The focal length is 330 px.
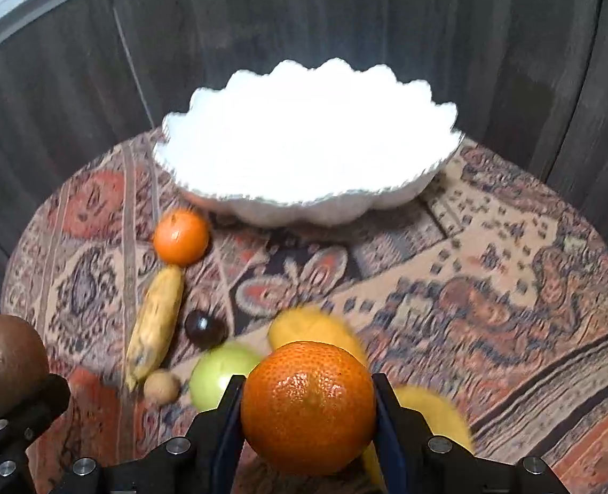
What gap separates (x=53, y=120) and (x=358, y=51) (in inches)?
21.39

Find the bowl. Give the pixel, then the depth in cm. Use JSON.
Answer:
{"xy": [306, 163], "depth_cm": 33.2}

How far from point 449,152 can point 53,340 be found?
0.37 meters

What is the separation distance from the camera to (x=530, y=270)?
227 mm

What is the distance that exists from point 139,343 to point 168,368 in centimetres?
2.9

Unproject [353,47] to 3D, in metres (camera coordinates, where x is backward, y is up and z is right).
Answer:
(-0.531, 0.377, 0.088)

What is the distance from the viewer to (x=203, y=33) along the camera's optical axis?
0.42 m

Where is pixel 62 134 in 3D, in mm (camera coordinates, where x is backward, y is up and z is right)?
(-412, 203, -391)

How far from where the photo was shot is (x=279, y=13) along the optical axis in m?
0.44

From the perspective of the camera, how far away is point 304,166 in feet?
1.08

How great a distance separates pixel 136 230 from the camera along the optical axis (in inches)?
11.71

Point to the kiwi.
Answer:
(0, 362)

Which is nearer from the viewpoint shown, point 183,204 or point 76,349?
point 76,349

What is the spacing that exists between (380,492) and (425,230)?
203mm

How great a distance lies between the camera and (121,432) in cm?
16.9

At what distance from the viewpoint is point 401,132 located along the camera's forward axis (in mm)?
332

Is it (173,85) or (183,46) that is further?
(173,85)

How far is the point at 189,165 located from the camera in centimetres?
29.7

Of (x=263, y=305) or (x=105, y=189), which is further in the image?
(x=105, y=189)
